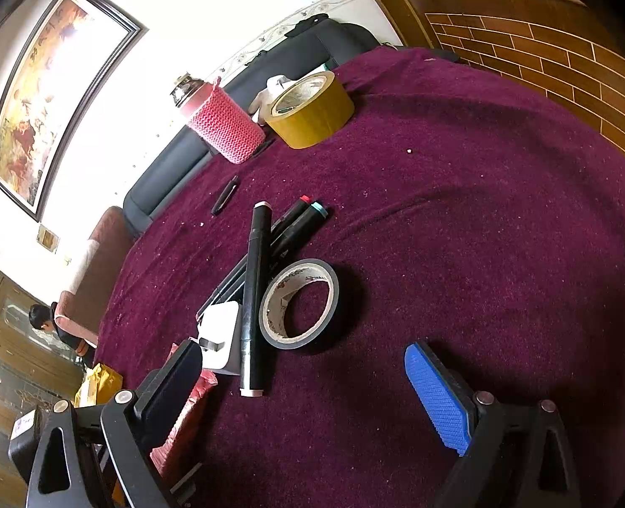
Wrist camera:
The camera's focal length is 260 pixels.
Is the distance from the camera to the spot at 164,128 smaller than the distance from the camera to the spot at 350,288? (yes/no)
No.

please estimate depth for the spot at 160,341
In m, please. Just the number.
0.258

what depth is the spot at 209,430 at
In m, please. Just the number.
0.149

Distance between the spot at 209,430 and the spot at 164,128 please
In m, please. Just the number.
1.722

When you look at this picture and think about how far things are from the camera, which would you say is nearer, the spot at 183,368 or the spot at 337,396?
spot at 183,368

Looking at this photo, what's the depth of the spot at 458,381? In m, please. Just the number.
0.072

Report the point-to-point distance between the spot at 458,381 and the spot at 350,288. In m, please. Just the number.
0.090

Give an estimate of the distance between the spot at 160,341 and the spot at 183,368. In m, please. Just the number.
0.230

